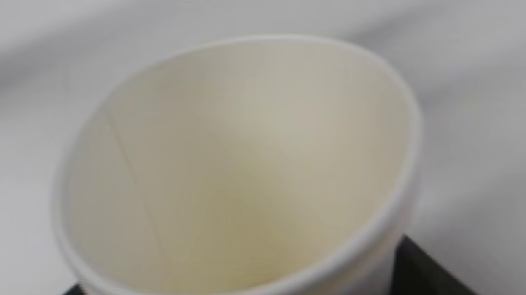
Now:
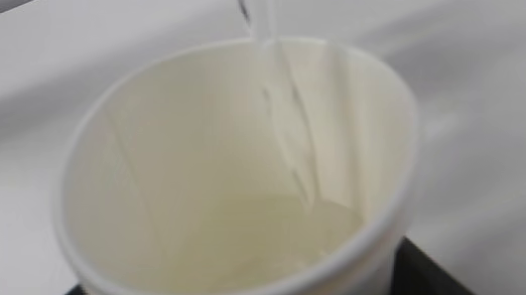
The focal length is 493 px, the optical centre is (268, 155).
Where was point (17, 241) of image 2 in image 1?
out of view
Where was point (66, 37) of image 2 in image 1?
[13, 11]
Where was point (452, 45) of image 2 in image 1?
[395, 12]
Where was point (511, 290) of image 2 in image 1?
[439, 227]
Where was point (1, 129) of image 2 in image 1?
out of view
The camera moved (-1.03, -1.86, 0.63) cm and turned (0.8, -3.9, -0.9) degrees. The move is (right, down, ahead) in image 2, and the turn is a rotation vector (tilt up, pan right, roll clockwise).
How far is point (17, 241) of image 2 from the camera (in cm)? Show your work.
Same point in image 1: out of view, so can't triangulate
Estimated depth ≈ 29.5 cm
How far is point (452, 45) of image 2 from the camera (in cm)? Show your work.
Same point in image 1: (395, 12)
Lens distortion: small
Without the rotation = (395, 12) rotated by (-0.8, 3.9, 0.9) degrees = (433, 19)
Parallax in y = 19 - 45 = -26 px
Pixels from centre = 19 - 155 = -136 px
Depth = (focal length × move down - pixels from centre × move ahead) / parallax = (493 × (-1.86) - (-136) × 0.63) / (-26) = (-916.98 - (-85.68)) / (-26) = -831.3 / (-26) = 32.0 cm
